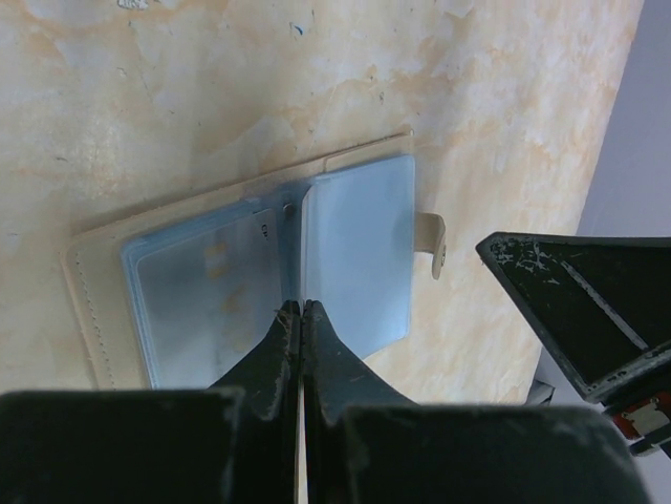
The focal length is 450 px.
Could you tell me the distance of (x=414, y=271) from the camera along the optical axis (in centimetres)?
25.7

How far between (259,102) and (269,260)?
0.191 ft

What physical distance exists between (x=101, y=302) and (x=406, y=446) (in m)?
0.124

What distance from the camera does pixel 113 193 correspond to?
0.410 ft

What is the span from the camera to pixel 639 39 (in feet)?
1.411

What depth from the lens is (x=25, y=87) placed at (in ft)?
0.337

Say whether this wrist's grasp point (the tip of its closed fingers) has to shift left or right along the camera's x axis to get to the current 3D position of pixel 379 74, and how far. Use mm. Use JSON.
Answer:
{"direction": "right", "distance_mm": 29}

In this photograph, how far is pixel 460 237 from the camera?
0.944 ft

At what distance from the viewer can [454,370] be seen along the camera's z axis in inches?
13.32

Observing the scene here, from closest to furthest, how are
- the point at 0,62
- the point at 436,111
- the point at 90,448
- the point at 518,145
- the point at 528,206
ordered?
the point at 90,448 → the point at 0,62 → the point at 436,111 → the point at 518,145 → the point at 528,206

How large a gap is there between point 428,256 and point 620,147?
0.311 m

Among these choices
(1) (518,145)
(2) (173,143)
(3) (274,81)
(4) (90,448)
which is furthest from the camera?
(1) (518,145)

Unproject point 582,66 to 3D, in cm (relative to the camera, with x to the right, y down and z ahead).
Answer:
(18.6, -14.1, 35.5)

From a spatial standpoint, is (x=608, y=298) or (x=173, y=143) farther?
(x=608, y=298)

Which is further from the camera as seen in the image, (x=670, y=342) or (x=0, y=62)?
(x=670, y=342)

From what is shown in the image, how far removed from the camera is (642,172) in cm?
47.0

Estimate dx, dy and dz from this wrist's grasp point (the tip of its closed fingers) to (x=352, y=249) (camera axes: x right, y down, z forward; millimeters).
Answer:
(18, -20, 54)

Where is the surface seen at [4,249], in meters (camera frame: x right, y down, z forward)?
(-0.084, -0.001, 0.108)

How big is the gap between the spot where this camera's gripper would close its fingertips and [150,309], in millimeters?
49

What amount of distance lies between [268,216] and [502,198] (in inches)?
8.05

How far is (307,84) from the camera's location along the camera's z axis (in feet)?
0.545

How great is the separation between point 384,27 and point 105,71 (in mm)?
117

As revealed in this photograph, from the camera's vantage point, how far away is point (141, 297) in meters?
0.138

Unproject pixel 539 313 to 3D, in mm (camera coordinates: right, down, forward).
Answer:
(80, 24, 184)

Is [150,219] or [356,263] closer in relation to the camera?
[150,219]

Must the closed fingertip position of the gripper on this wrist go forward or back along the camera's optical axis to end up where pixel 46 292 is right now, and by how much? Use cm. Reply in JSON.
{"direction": "back", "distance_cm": 3.0}

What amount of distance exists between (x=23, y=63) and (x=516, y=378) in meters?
0.466
